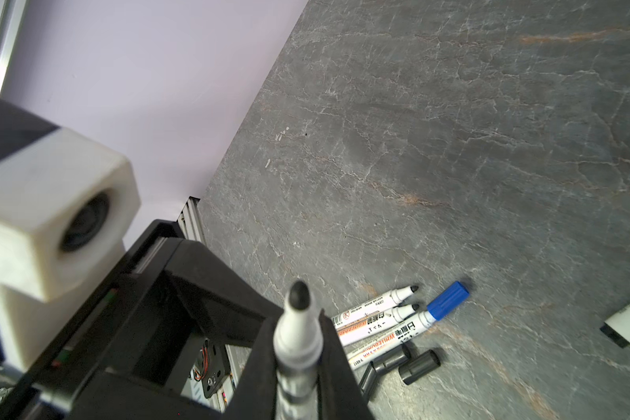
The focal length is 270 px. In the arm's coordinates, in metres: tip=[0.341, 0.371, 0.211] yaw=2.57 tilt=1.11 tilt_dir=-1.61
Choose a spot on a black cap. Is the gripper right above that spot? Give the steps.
Black cap: pixel (418, 365)
Spot straight below the gripper: (460, 316)
Gap right in the picture ~ -0.038 m
Gap up in the picture ~ -0.035 m
Picture right, in the arm's axes = (cos(yaw), sin(yaw)) = (cos(2.57), sin(2.57)) = (-0.841, 0.541)
Picture up, in the arm's axes = (-sin(yaw), cos(yaw)) = (-0.541, -0.841)
Move = gap right * picture right + gap up * picture up = -0.038 * (-0.841, 0.541) + (-0.035) * (-0.541, -0.841) = (0.051, 0.009) m
New position = tip + move = (0.341, 0.371) + (0.051, 0.009) = (0.392, 0.380) m
Length of the move = sqrt(0.051**2 + 0.009**2) = 0.052 m
Lined up (within 0.02 m)? 0.052 >= 0.02, so no
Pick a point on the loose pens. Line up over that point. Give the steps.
Loose pens: pixel (365, 317)
Spot straight below the gripper: (460, 316)
Gap right in the picture ~ -0.086 m
Gap up in the picture ~ -0.002 m
Picture right, in the arm's axes = (cos(yaw), sin(yaw)) = (cos(2.57), sin(2.57)) = (-0.841, 0.541)
Picture up, in the arm's axes = (-sin(yaw), cos(yaw)) = (-0.541, -0.841)
Move = gap right * picture right + gap up * picture up = -0.086 * (-0.841, 0.541) + (-0.002) * (-0.541, -0.841) = (0.073, -0.045) m
New position = tip + move = (0.341, 0.371) + (0.073, -0.045) = (0.414, 0.326) m
Length of the move = sqrt(0.073**2 + (-0.045)**2) = 0.086 m
Already lined up (within 0.02 m)? 0.086 >= 0.02, so no
